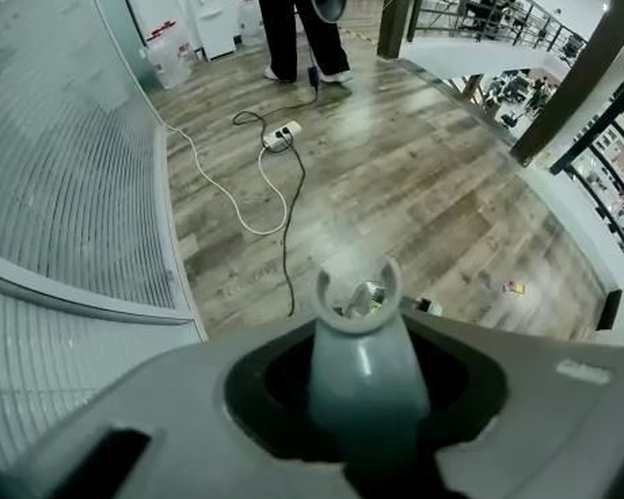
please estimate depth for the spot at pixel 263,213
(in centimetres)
91.7 centimetres

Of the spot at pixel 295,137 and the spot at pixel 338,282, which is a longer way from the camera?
the spot at pixel 295,137

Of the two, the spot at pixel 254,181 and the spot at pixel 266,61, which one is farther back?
the spot at pixel 266,61

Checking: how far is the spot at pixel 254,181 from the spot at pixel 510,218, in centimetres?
133.0 centimetres

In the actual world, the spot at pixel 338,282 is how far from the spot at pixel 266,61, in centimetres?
199.8 centimetres

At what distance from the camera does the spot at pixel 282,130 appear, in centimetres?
100.6 centimetres

